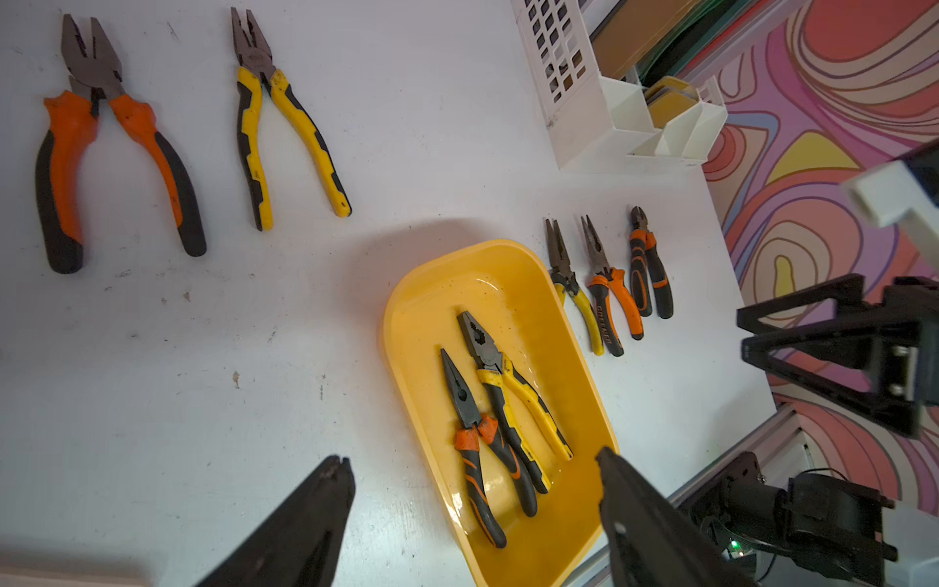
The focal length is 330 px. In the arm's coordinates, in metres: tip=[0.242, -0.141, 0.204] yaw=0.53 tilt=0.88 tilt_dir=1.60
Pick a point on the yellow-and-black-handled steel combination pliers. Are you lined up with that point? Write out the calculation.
Yellow-and-black-handled steel combination pliers: at (259, 72)
Spot straight below the gripper: (346, 421)
Error right in the image ≈ -0.094 m
Error up in the image ≈ 0.255 m
Image right, in the arm's axes = (cos(yaw), sin(yaw)) = (cos(0.53), sin(0.53)) = (0.863, 0.506)
Image up, in the arm's axes = (-sin(yaw), cos(yaw)) = (-0.506, 0.863)
Move = error right × image right + error up × image up = -0.094 × (0.863, 0.506) + 0.255 × (-0.506, 0.863) = (-0.210, 0.173) m
Target = tip + move = (0.242, -0.141) + (-0.210, 0.173) = (0.032, 0.032) m
Length of the move = √((-0.210)² + 0.173²) = 0.272 m
Lined up (within 0.02 m)? 0.272 ≥ 0.02, so no
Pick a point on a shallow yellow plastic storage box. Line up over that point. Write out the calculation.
Shallow yellow plastic storage box: at (490, 280)
Spot straight below the gripper: (346, 421)
Error right in the image ≈ 0.129 m
Error up in the image ≈ 0.124 m
Image right, in the arm's axes = (cos(yaw), sin(yaw)) = (cos(0.53), sin(0.53)) = (0.863, 0.506)
Image up, in the arm's axes = (-sin(yaw), cos(yaw)) = (-0.506, 0.863)
Move = error right × image right + error up × image up = 0.129 × (0.863, 0.506) + 0.124 × (-0.506, 0.863) = (0.049, 0.172) m
Target = tip + move = (0.242, -0.141) + (0.049, 0.172) = (0.291, 0.031) m
Length of the move = √(0.049² + 0.172²) = 0.179 m
Already lined up (within 0.02 m)? 0.179 ≥ 0.02, so no
